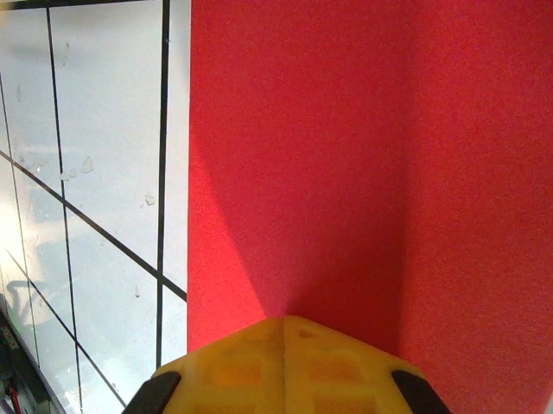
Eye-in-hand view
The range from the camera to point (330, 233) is 8.0 cm.
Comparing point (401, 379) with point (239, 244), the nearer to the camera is point (401, 379).
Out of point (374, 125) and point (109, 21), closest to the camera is point (374, 125).
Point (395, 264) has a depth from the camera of 7.1 cm.
